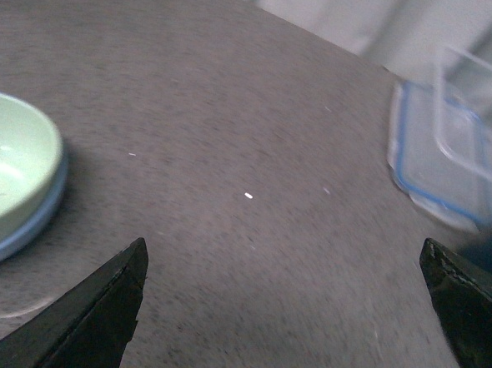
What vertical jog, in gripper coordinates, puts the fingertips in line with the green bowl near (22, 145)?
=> It's 0.038 metres down.
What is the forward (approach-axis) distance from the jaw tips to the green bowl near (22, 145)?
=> Approx. 0.151 metres.
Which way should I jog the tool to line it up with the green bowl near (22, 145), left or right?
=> Looks like left.
